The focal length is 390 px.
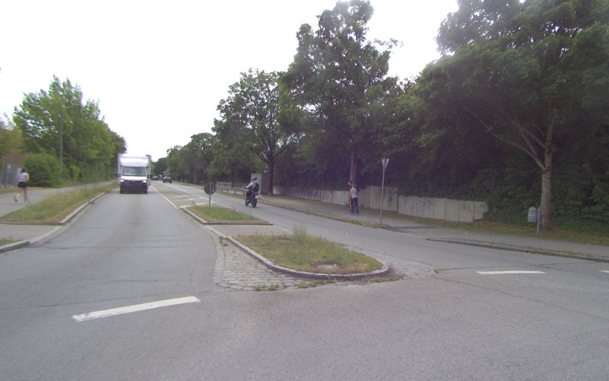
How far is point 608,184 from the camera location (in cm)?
1423

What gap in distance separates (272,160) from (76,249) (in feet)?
116

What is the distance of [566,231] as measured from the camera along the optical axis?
45.3 feet

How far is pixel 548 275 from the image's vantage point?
23.6 feet

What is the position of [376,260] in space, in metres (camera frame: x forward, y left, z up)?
(7.66, -1.46, -1.35)

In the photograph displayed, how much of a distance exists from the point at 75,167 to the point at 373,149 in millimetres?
39199

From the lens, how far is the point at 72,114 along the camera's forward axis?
46.2 m

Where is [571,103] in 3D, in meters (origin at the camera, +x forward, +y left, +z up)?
(15.01, -10.61, 3.33)

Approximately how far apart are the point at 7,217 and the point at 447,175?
18475 mm

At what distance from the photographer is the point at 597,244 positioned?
1162cm

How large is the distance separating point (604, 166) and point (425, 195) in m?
8.70

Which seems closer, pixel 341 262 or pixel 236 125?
pixel 341 262

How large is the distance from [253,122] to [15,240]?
1414 inches

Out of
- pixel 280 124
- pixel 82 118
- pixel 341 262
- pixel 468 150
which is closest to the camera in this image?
pixel 341 262

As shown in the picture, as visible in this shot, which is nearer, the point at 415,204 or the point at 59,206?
the point at 59,206

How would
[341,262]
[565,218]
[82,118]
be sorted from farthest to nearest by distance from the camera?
[82,118] → [565,218] → [341,262]

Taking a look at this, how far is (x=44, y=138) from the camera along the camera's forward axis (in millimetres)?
44700

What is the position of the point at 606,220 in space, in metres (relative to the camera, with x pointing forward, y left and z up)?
(14.39, -11.64, -1.09)

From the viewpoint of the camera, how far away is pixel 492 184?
1774 cm

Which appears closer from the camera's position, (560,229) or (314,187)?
(560,229)

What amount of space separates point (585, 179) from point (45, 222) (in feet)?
61.5

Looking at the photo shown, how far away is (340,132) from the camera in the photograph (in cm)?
2601

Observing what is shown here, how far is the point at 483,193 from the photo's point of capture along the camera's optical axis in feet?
60.0
